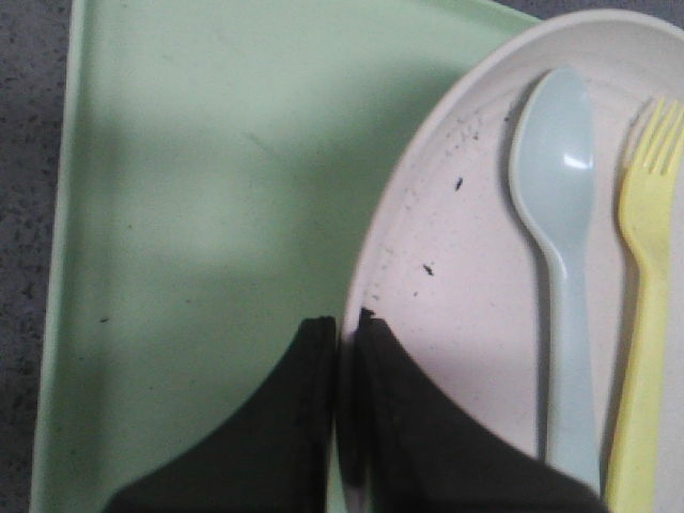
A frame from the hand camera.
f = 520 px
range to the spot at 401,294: 15 centimetres
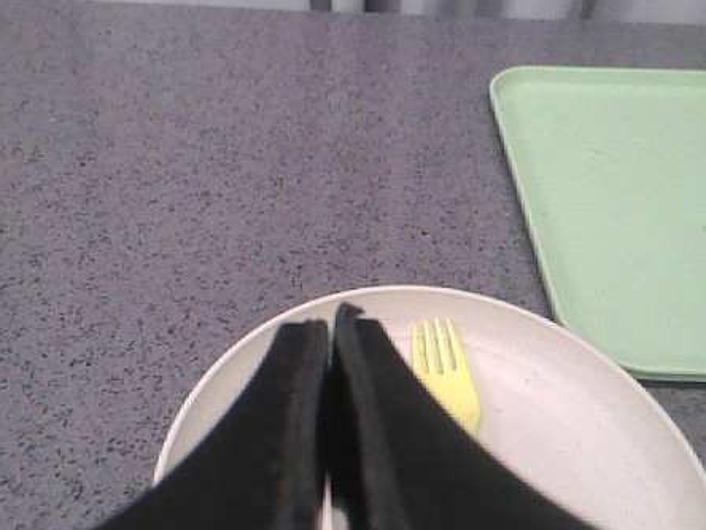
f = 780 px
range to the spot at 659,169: 47 centimetres
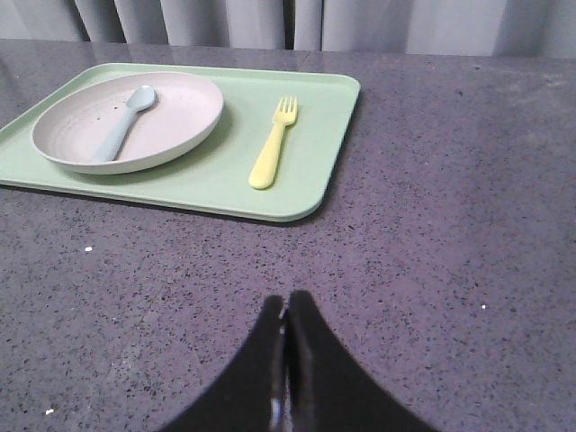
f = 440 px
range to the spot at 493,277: 31 centimetres
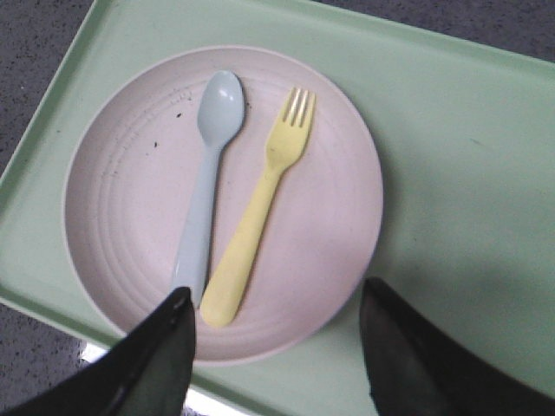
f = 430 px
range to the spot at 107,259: 27 centimetres
